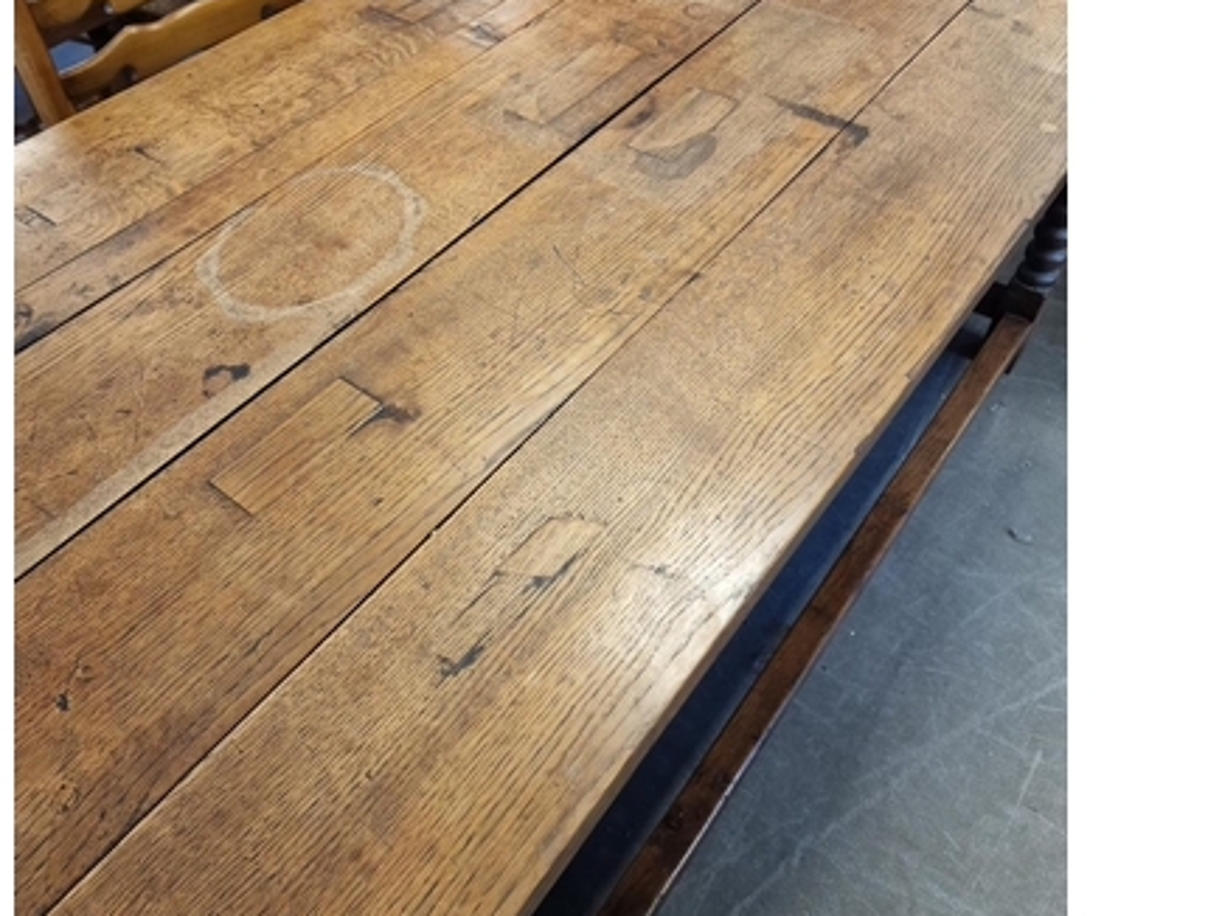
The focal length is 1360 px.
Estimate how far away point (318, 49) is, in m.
1.350
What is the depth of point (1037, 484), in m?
1.753
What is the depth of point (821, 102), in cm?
128.8
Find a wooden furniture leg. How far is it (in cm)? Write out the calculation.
Pixel: (1046, 248)
Opposite edges: (1032, 290), (1066, 186)
Size in the image = √((1066 − 1032)² + (290 − 186)²) = 109 px
Physical size ≈ 14.6 cm
Depth = focal length × physical size / size in the image = 1360 × 14.6 / 109 = 182.2 cm
